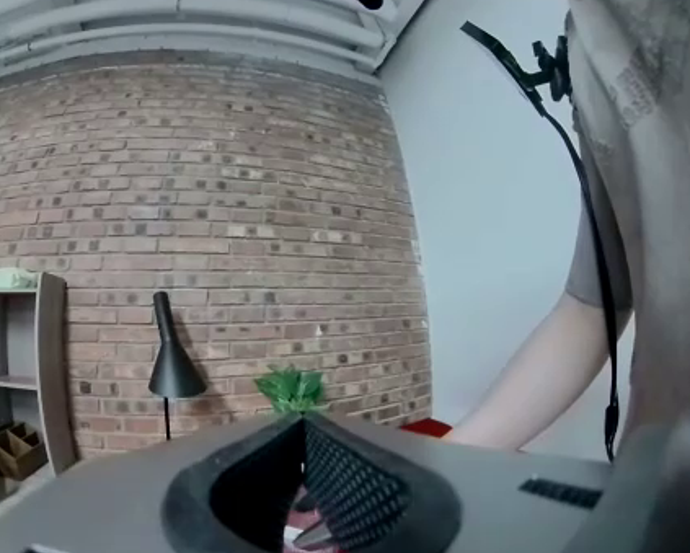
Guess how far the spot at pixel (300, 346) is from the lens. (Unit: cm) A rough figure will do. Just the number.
83
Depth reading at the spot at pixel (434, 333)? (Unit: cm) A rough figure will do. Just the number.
109
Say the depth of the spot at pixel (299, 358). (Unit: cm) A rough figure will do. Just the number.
82
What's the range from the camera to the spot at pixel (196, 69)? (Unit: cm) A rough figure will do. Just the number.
86
